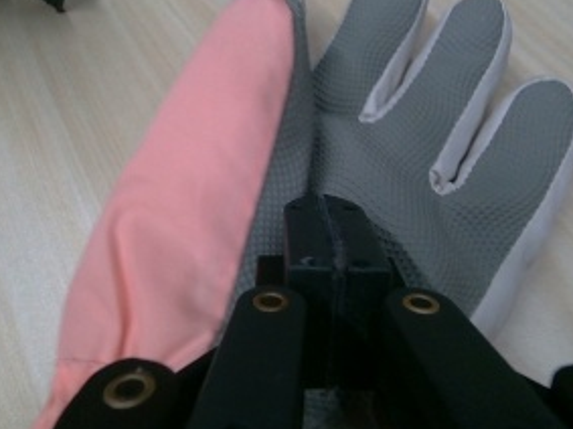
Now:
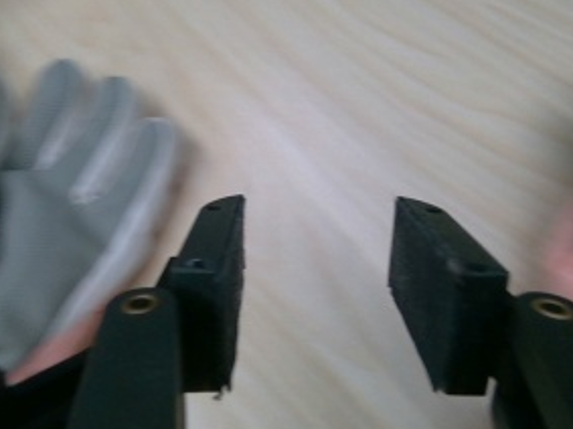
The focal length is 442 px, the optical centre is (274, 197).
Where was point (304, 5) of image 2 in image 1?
out of view
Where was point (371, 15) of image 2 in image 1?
out of view
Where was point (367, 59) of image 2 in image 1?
out of view
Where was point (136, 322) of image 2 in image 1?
on the gripper
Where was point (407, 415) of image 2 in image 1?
out of view
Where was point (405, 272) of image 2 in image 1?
on the gripper
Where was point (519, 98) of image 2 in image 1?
out of view
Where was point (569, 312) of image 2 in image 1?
on the gripper
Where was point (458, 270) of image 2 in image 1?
on the gripper
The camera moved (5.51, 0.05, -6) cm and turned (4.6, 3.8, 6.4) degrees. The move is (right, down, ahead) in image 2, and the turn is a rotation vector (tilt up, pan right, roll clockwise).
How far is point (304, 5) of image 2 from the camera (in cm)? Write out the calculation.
Same point in image 1: out of view, so can't triangulate
Depth by eye ≈ 26.0 cm
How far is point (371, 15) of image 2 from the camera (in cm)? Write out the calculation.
Same point in image 1: out of view, so can't triangulate
Depth by eye ≈ 25.1 cm
